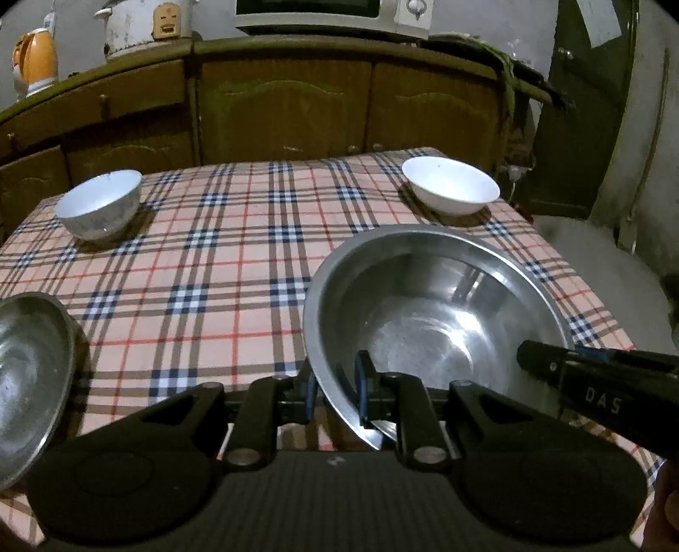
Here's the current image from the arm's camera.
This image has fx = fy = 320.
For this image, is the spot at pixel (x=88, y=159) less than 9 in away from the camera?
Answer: No
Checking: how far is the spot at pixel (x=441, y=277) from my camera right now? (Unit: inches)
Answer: 8.5
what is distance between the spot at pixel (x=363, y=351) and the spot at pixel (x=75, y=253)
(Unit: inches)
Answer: 15.6
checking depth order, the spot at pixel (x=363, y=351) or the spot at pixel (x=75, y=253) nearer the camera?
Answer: spot at pixel (x=363, y=351)
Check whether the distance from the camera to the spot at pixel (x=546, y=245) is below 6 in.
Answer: No
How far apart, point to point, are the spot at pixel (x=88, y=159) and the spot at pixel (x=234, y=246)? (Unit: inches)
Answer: 23.8
